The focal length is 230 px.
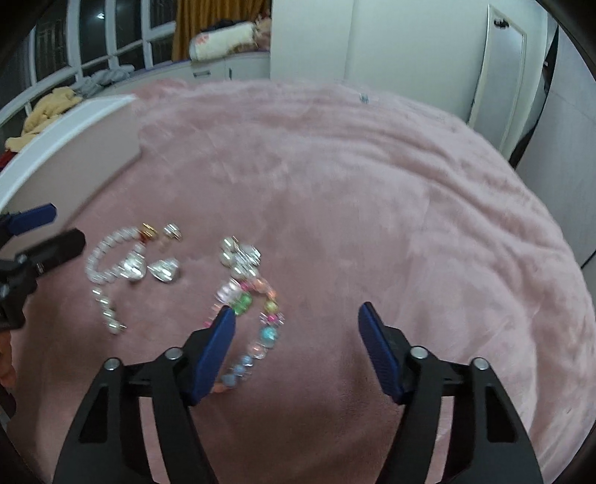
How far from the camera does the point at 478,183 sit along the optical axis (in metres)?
0.264

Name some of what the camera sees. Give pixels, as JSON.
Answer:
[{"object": "multicolored bead bracelet", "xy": [257, 316]}]

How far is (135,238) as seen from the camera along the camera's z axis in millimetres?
181

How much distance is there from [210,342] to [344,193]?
19.4 cm

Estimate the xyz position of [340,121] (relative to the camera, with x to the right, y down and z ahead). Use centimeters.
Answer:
(7.2, -21.4, 34.4)

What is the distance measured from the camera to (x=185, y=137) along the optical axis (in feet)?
0.978

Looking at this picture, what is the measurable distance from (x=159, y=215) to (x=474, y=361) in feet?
0.856

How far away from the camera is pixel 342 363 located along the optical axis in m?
0.130

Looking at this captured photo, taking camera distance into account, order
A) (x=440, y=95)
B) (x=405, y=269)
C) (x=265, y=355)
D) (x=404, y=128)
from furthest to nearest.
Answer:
(x=440, y=95), (x=404, y=128), (x=405, y=269), (x=265, y=355)

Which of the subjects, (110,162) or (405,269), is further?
(110,162)

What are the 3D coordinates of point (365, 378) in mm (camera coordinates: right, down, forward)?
(42, 82, 123)

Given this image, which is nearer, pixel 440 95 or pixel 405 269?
pixel 405 269

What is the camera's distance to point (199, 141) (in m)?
0.290

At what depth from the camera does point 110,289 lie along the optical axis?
0.148m

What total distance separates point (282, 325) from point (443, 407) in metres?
0.131

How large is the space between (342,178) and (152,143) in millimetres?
305

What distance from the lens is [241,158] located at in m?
0.263

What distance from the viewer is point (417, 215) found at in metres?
0.213
